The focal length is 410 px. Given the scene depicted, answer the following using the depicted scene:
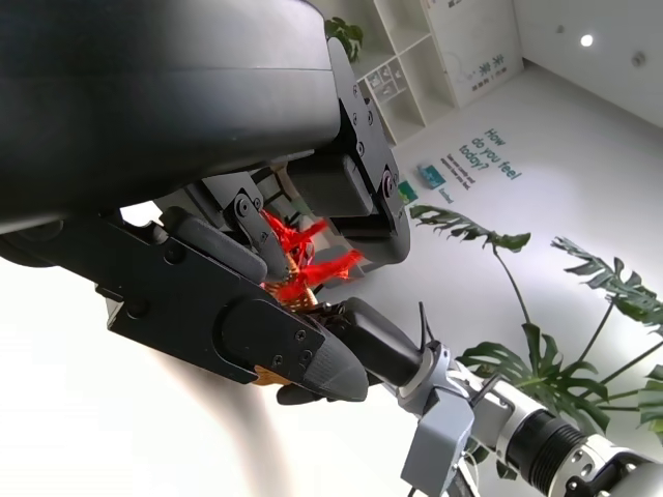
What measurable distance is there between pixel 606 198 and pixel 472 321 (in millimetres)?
1283

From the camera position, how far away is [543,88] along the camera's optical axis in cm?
373.4

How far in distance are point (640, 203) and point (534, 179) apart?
743mm

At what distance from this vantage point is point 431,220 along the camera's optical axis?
7.351 ft

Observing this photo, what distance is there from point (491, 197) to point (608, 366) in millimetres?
1545

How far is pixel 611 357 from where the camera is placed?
227.3 centimetres

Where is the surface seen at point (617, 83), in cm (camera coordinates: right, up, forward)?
(212.8, 125.6, 308.1)

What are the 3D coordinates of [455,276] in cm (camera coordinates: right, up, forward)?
(88.8, -21.4, 309.0)

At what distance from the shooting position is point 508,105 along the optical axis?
12.592ft

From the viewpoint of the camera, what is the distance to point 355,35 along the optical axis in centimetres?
376.7

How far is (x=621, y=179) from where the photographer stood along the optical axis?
113.50 inches

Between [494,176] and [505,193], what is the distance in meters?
0.220

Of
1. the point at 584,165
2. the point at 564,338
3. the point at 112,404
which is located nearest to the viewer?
the point at 112,404

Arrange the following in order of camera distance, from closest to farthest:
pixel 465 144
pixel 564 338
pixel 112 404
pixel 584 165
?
pixel 112 404
pixel 564 338
pixel 584 165
pixel 465 144

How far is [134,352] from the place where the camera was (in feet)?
1.008

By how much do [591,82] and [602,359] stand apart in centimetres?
232.9

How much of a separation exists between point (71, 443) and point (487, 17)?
4.427m

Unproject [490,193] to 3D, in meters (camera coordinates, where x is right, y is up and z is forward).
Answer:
(1.259, 0.457, 3.367)

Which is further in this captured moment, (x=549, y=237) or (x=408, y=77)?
(x=408, y=77)

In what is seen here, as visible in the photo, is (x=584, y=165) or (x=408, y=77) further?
(x=408, y=77)

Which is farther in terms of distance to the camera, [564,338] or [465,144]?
[465,144]

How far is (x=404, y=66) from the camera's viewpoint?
4.003 meters

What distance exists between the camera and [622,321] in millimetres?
2351
